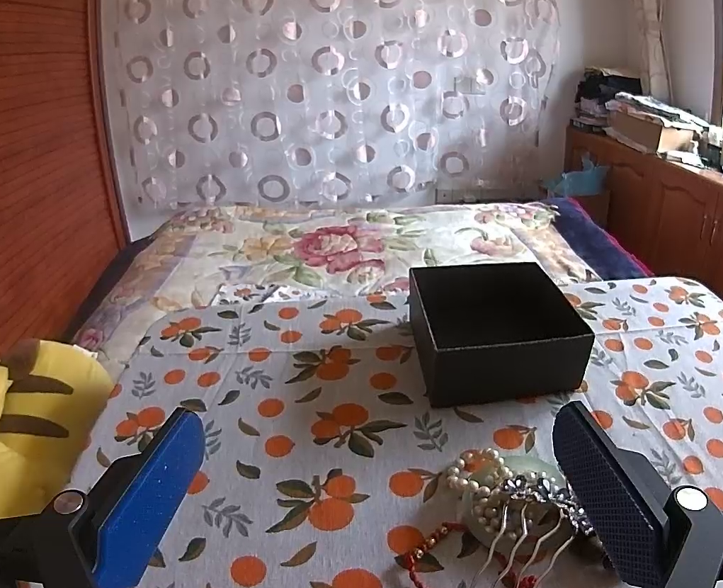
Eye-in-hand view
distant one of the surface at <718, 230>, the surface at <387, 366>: surface at <718, 230>
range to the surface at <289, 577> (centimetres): 21
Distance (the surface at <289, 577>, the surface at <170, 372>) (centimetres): 23
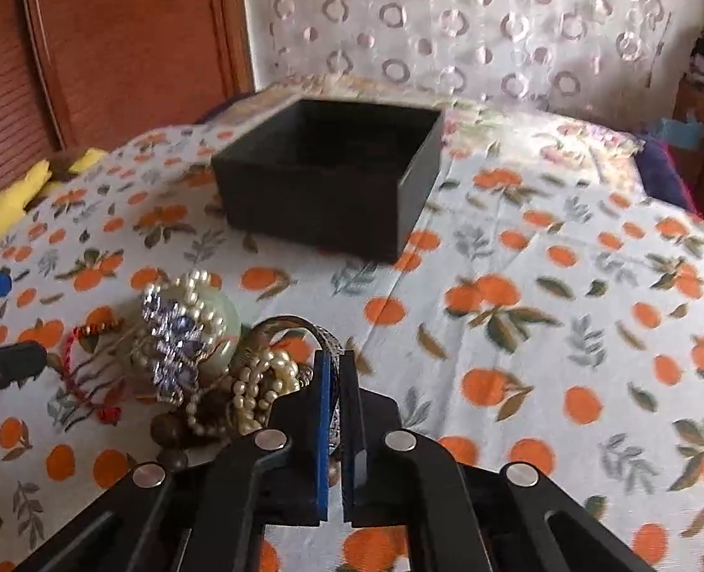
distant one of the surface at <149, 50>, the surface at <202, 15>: surface at <202, 15>
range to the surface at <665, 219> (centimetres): 26
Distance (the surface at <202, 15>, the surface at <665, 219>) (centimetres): 137
